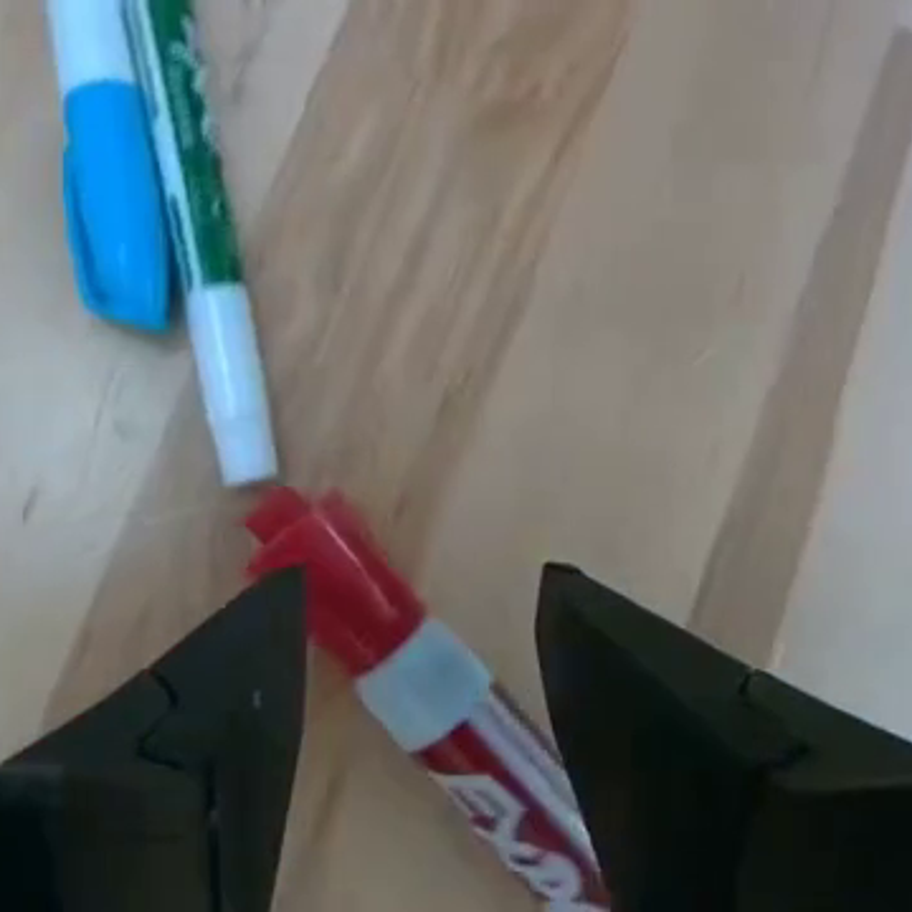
> Poking the red marker @ <429, 692> so it drifts toward the green marker @ <209, 292>: left or right side, as the camera sees it?
right
> If a tool must reach the green marker @ <209, 292> from the side facing the red marker @ <429, 692>, is that right or left, from the camera's view?
right
